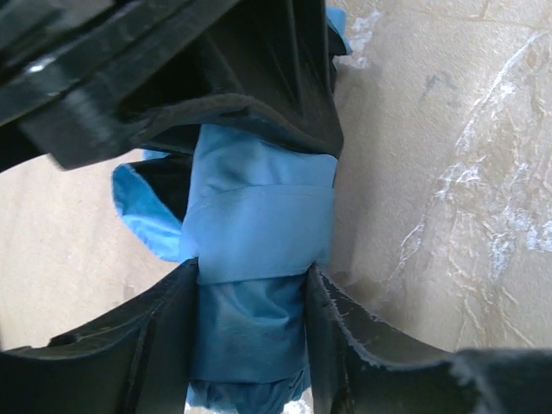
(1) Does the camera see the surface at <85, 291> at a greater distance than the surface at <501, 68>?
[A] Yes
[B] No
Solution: A
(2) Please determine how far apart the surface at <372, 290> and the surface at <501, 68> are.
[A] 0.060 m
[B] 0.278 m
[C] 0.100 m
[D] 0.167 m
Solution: C
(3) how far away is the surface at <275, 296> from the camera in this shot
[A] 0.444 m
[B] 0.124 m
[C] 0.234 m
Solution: B
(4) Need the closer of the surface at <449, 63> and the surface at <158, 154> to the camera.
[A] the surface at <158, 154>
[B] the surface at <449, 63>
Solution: B
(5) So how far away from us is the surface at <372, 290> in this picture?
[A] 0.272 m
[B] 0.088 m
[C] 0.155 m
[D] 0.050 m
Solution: C
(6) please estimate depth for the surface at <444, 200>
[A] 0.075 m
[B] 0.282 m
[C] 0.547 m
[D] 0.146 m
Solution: D
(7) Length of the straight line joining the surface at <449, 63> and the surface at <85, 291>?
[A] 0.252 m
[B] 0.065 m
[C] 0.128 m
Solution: A
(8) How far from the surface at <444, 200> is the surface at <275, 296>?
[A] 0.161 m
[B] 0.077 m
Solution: B
